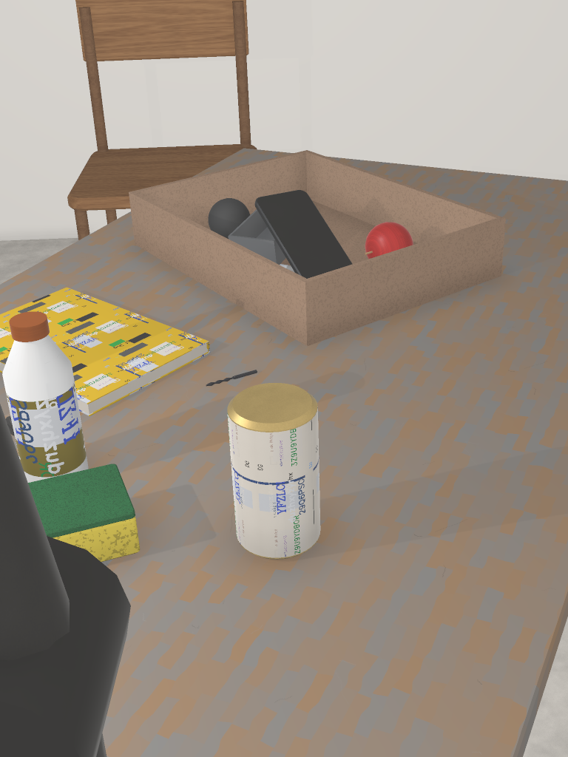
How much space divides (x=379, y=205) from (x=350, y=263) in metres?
0.198

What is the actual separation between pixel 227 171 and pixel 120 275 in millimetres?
245

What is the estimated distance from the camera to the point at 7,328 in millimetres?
1071

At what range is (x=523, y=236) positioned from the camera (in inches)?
51.30

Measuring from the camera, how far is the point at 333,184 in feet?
4.595

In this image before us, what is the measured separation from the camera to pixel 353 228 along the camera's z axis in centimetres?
134.5

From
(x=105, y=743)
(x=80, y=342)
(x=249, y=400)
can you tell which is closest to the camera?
(x=105, y=743)

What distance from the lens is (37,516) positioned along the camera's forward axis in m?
0.382

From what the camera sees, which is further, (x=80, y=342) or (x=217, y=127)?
(x=217, y=127)

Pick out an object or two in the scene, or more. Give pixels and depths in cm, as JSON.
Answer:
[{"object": "phone", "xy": [302, 233], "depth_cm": 117.3}, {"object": "ball", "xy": [227, 216], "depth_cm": 128.0}]

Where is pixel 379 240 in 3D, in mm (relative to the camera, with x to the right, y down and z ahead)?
(116, -169, 1172)

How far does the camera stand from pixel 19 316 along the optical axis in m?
0.776

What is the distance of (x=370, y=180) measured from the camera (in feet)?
4.351

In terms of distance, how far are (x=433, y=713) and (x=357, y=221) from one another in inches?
34.86

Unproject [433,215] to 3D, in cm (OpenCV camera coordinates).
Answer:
(19.4, -21.2, 124.3)

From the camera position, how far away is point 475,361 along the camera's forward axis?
39.16 inches

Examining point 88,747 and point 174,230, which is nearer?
point 88,747

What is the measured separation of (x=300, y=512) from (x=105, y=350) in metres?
0.387
